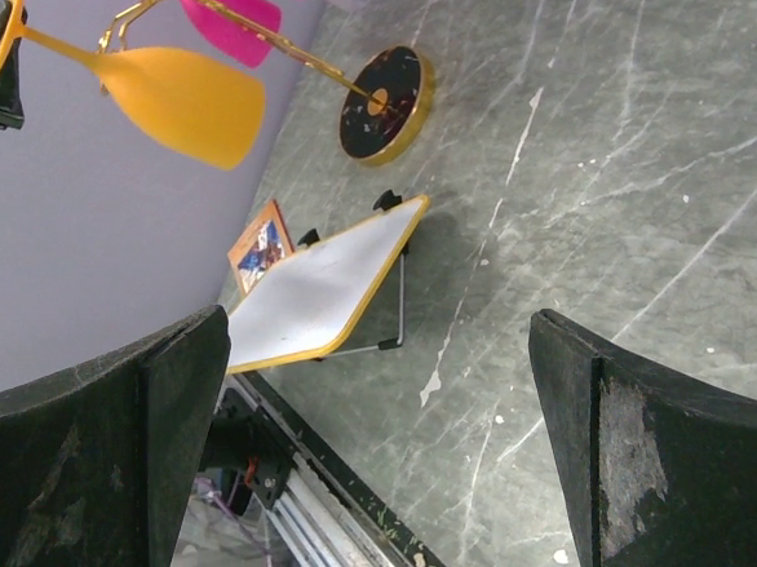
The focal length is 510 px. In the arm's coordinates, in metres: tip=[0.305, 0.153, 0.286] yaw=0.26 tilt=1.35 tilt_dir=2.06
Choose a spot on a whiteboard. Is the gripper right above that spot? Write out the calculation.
Whiteboard: at (304, 308)
Where the gripper would land: (692, 386)
Error right in the image ≈ -0.293 m
Error up in the image ≈ 0.087 m
Image right, in the arm's axes = (cos(yaw), sin(yaw)) = (cos(0.26), sin(0.26)) = (0.966, 0.257)
Image up, in the arm's axes = (-sin(yaw), cos(yaw)) = (-0.257, 0.966)
Move = error right × image right + error up × image up = -0.293 × (0.966, 0.257) + 0.087 × (-0.257, 0.966) = (-0.305, 0.009) m
Goal = tip + move = (0.305, 0.153) + (-0.305, 0.009) = (0.000, 0.162) m
Length of the move = √((-0.305)² + 0.009²) = 0.305 m
Lined up (within 0.02 m)? 0.305 ≥ 0.02, so no
